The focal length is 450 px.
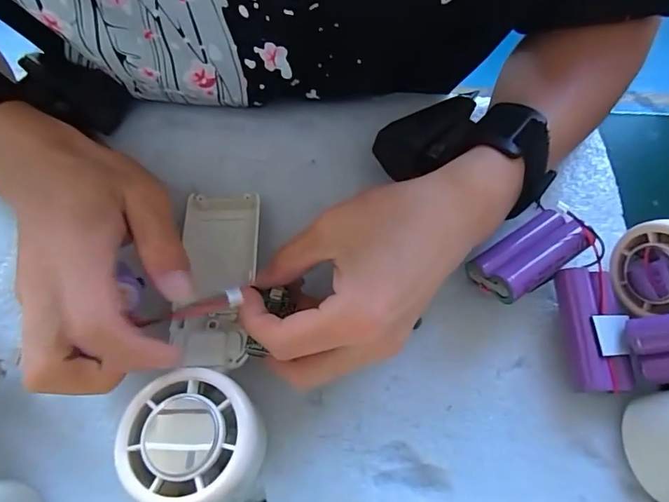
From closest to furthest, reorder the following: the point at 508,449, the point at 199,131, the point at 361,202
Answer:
the point at 361,202, the point at 508,449, the point at 199,131

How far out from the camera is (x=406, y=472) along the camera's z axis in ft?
0.754

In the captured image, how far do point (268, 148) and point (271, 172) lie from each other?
1.6 cm

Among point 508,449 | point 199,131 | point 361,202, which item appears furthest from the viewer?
point 199,131

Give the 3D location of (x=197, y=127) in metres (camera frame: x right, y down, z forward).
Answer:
(-0.088, -0.079, 0.289)

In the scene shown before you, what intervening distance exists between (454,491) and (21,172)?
0.267 m

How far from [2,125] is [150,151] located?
7.9cm

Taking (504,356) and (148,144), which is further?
(148,144)

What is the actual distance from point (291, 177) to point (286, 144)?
0.073ft

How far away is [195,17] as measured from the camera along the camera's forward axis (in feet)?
0.780

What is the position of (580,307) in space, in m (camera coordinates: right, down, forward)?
(0.133, 0.030, 0.240)

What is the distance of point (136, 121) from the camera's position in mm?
293

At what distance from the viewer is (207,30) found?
0.244m

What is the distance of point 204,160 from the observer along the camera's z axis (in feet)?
0.938

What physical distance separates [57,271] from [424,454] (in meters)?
0.194

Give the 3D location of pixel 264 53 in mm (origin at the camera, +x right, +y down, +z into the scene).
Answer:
(-40, -113, 256)

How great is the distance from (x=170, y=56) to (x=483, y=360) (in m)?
0.237

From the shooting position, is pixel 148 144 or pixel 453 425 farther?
pixel 148 144

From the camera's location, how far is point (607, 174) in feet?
0.975

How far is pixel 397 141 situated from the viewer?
0.834 ft

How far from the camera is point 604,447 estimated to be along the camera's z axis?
0.229 meters

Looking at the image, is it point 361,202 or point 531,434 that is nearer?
point 361,202

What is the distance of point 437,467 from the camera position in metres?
0.231
